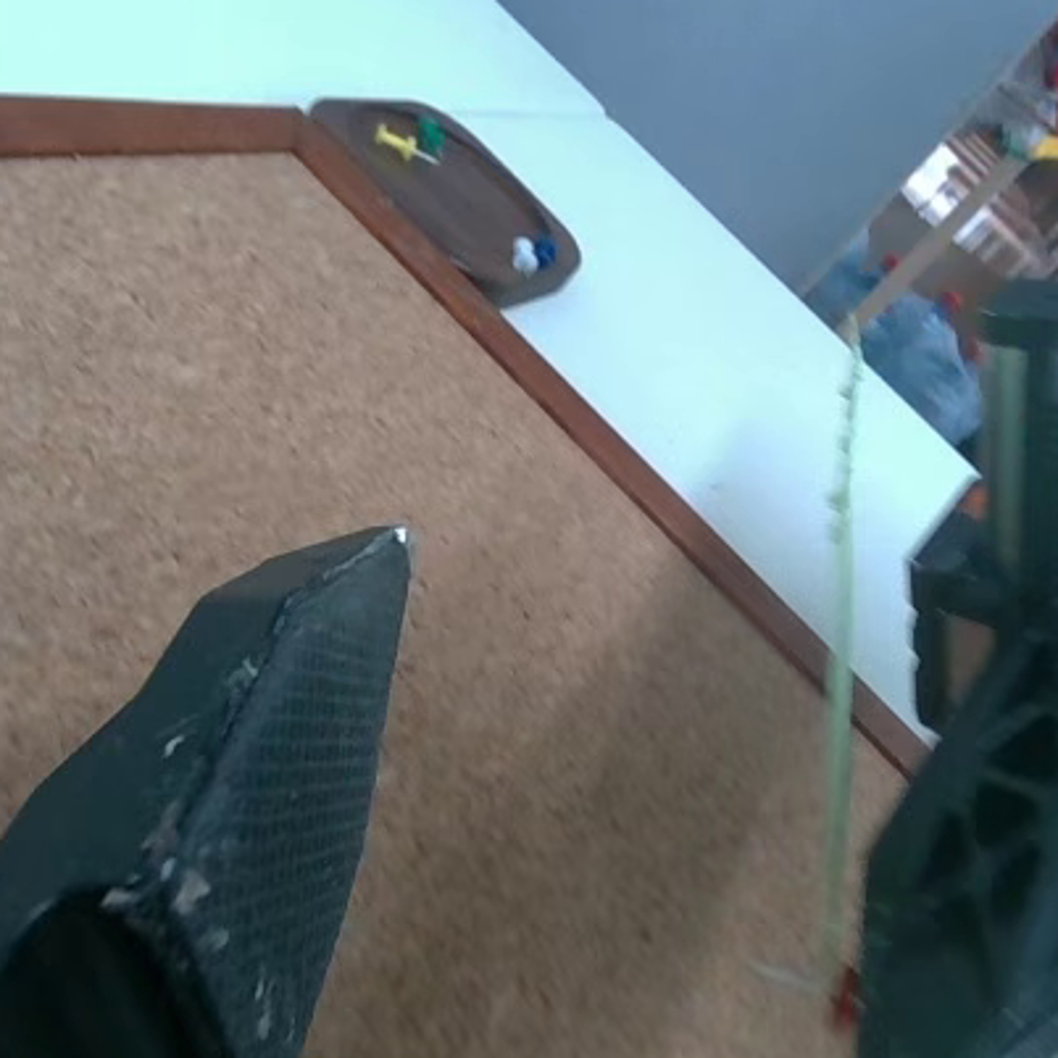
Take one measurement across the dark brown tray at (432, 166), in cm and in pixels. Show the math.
Actual size ≈ 9.2 cm
Opposite edges: (367, 101), (553, 287)
Apparent size = sqrt((553 - 367)^2 + (287 - 101)^2) = 263 px
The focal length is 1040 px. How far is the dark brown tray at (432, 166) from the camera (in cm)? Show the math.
Depth = focal length * actual size / apparent size = 1040 * 9.2 / 263 = 36.4 cm
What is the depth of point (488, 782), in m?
0.186
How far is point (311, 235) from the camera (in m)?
0.272
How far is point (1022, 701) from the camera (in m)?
0.114
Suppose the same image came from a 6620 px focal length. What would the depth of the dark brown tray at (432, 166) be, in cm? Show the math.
Depth = focal length * actual size / apparent size = 6620 * 9.2 / 263 = 231.6 cm
